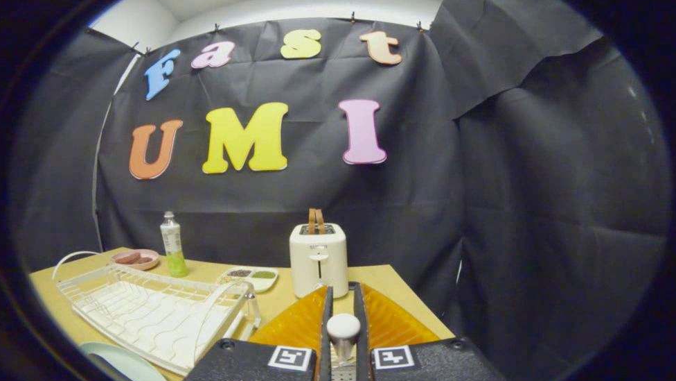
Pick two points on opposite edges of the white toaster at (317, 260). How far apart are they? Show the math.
Real size ~ 11.8 cm
Endpoints: (290, 262), (346, 259)
Apparent size = sqrt((346 - 290)**2 + (262 - 259)**2) = 56 px
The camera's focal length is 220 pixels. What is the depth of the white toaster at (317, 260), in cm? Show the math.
Distance from the camera = focal length * real size / apparent size = 220 * 11.8 / 56 = 46.4 cm
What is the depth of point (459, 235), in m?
0.827
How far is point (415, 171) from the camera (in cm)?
84.0
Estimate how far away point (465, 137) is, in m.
0.790
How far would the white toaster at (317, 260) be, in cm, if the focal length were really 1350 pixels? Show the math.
Distance from the camera = focal length * real size / apparent size = 1350 * 11.8 / 56 = 284.5 cm
